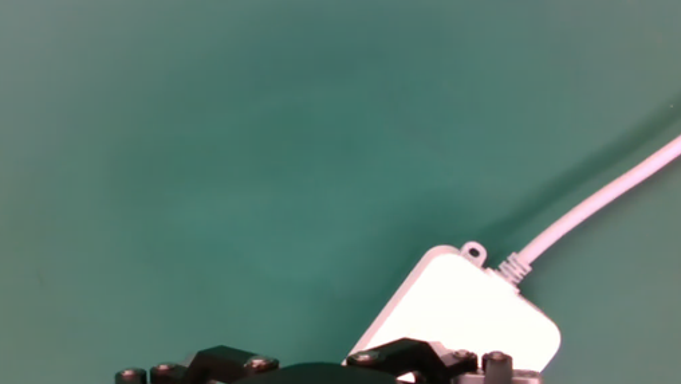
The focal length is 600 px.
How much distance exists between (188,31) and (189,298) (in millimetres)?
141

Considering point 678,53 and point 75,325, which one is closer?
point 678,53

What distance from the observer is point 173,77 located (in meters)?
0.317

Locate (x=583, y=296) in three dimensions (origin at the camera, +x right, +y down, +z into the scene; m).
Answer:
(0.124, 0.053, 0.314)

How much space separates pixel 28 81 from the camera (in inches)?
12.61

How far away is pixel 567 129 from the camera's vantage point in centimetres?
30.9

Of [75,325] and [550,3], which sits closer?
[550,3]

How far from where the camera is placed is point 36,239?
0.325 m

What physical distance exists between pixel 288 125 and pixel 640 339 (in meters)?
0.210

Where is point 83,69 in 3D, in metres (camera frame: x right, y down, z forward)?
(-0.137, -0.065, 0.319)

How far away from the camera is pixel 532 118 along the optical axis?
1.015 ft

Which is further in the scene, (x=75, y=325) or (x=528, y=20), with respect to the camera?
(x=75, y=325)

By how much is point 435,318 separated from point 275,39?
161 millimetres

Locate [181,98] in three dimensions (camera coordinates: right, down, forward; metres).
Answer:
(-0.084, -0.049, 0.317)

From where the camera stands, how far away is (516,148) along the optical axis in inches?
12.24

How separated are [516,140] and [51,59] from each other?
0.812 feet

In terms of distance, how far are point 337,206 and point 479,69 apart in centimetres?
10.0

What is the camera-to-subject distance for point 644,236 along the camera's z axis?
0.311 metres

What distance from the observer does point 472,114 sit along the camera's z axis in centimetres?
31.1

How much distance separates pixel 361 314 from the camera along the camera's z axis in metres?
0.320

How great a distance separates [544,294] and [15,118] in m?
0.295
